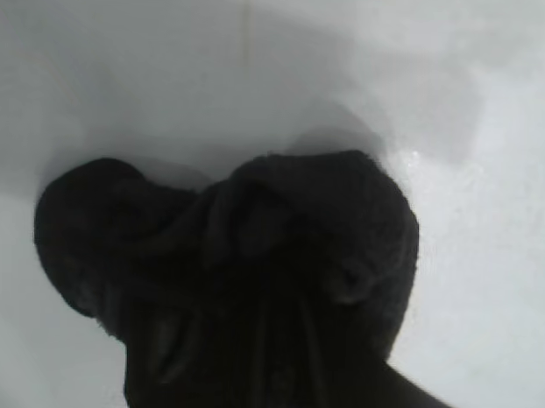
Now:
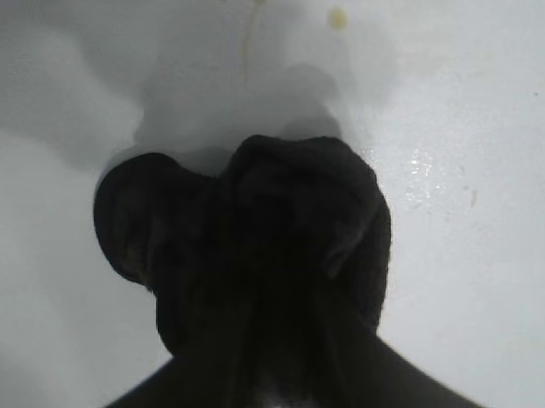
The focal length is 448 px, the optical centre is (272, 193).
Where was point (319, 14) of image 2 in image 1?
out of view
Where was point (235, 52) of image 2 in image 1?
[231, 29]
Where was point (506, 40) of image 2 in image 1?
out of view
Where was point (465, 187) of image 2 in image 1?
[523, 207]
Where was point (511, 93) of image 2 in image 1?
out of view
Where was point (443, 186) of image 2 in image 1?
[496, 205]
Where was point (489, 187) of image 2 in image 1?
out of view
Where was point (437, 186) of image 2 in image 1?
[488, 206]
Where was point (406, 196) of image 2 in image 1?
[448, 217]
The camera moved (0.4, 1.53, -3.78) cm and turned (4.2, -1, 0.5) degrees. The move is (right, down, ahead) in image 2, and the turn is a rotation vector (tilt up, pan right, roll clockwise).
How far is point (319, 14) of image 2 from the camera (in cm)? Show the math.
Same point in image 1: out of view, so can't triangulate
Depth by eye ≈ 14.7 cm
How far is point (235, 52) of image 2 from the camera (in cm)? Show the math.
Same point in image 1: (231, 29)
Lens distortion: small
Corrected for the turn = (231, 29) rotated by (-4.2, 1, -0.5) degrees = (238, 66)
Parallax in y = 66 − 52 = 14 px
Pixels from centre = 66 − 193 = -127 px
Depth = (focal length × move down − pixels from centre × move ahead) ÷ parallax = (448 × 1.53 − (-127) × (-3.78)) ÷ 14 = (685.44 − 480.06) ÷ 14 = 205.38 ÷ 14 = 14.7 cm
